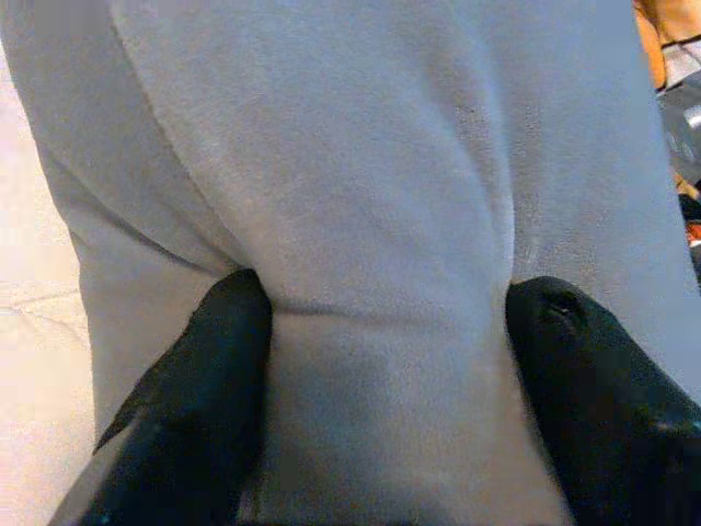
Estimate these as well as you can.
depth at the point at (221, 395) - 2.6 inches.
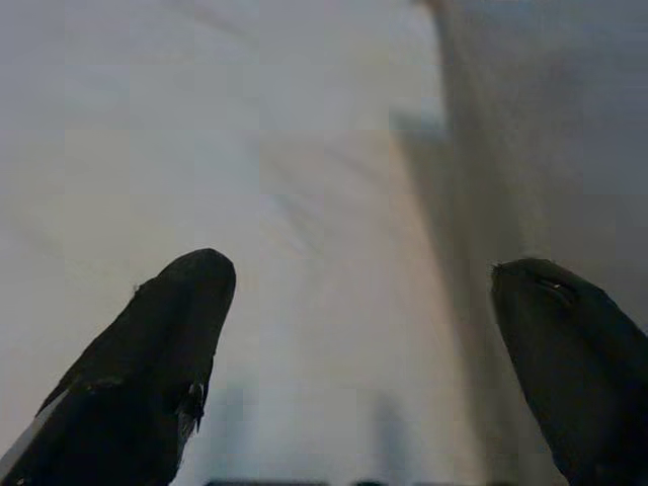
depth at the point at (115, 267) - 10.8 inches.
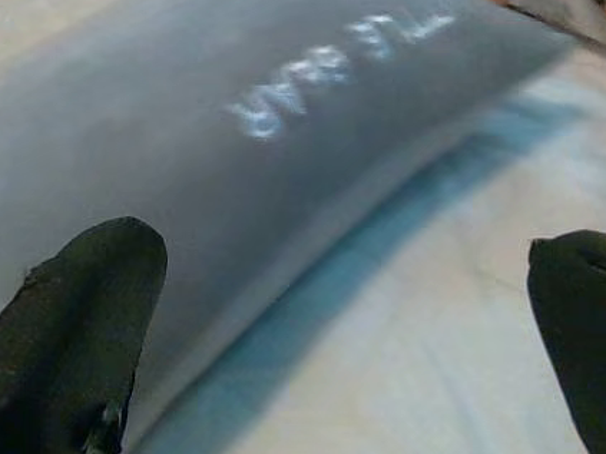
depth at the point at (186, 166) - 9.9 inches.
